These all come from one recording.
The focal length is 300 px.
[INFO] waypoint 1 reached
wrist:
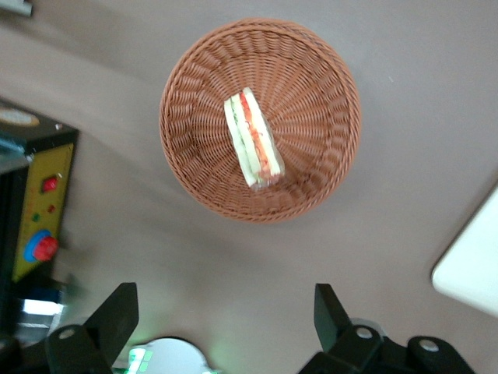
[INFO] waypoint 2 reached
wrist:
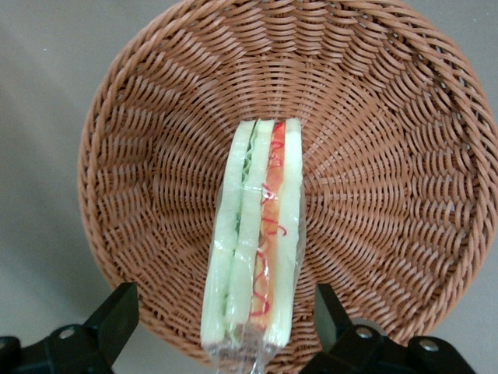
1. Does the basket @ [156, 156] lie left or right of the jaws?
left
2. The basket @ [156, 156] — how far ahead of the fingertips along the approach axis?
approximately 10.8 cm
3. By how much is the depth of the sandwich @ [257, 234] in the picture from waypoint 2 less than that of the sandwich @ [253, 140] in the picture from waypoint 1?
23.1 cm
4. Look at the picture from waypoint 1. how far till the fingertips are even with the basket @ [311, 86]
approximately 32.2 cm
